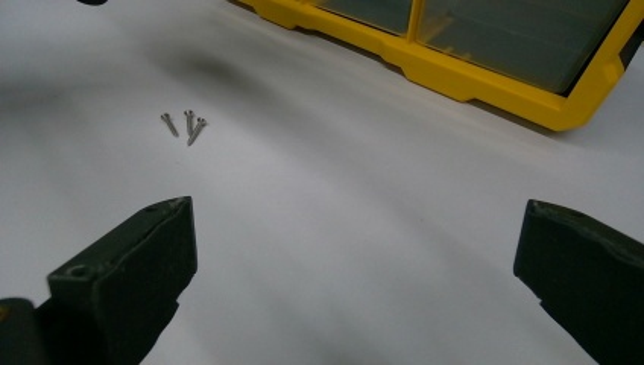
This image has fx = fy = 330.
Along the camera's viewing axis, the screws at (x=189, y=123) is 25 cm out.
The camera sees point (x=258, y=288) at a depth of 17 cm.
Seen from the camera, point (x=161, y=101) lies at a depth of 28 cm.
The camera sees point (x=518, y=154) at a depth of 22 cm.
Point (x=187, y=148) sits 24 cm from the camera.
